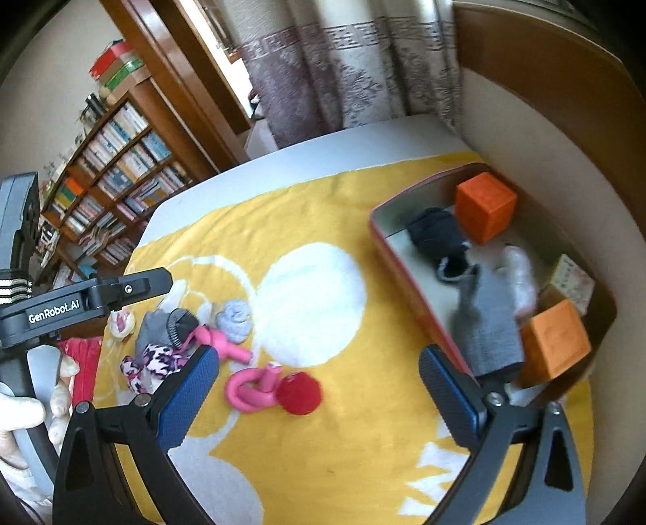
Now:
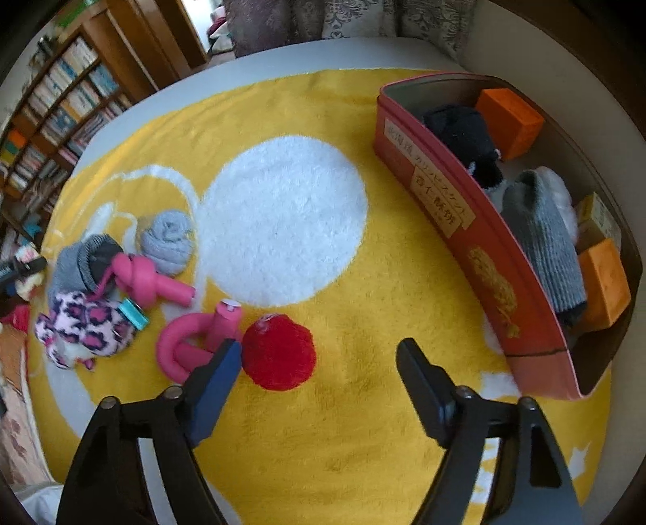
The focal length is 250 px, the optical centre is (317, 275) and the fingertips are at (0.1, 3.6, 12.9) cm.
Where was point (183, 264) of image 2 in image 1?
[244, 336]
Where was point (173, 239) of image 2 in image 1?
[239, 321]
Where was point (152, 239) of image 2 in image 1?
[224, 319]
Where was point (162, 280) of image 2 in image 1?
[231, 346]
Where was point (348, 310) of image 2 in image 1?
[346, 370]
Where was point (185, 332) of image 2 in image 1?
[245, 379]
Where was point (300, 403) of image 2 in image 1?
[312, 427]
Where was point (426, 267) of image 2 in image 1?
[401, 341]
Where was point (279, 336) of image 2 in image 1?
[300, 383]
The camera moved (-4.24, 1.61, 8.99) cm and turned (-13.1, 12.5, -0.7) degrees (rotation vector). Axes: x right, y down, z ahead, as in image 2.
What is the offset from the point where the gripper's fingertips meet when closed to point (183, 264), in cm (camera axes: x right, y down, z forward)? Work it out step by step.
Same point in image 1: (244, 336)
Lens distortion: too large to triangulate
Depth by eye ≈ 16.6 cm
Right of the camera ≈ -10.0 cm
Down from the camera ≈ -0.9 cm
Offset = (right, down, depth) - fingertips = (-10.0, -0.9, 16.6) - (0.1, 3.6, 12.9) = (-10.1, -4.5, 3.7) cm
Would the fingertips close on that exact spot? no
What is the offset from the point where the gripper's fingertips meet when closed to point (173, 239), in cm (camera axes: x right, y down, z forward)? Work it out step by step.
Same point in image 1: (239, 321)
Lens distortion: too large to triangulate
Depth by eye ≈ 15.3 cm
Right of the camera ≈ -10.1 cm
Down from the camera ≈ -2.6 cm
Offset = (right, down, depth) - fingertips = (-10.1, -2.6, 15.3) - (0.1, 3.6, 12.9) = (-10.2, -6.2, 2.4) cm
Would the fingertips close on that exact spot? no
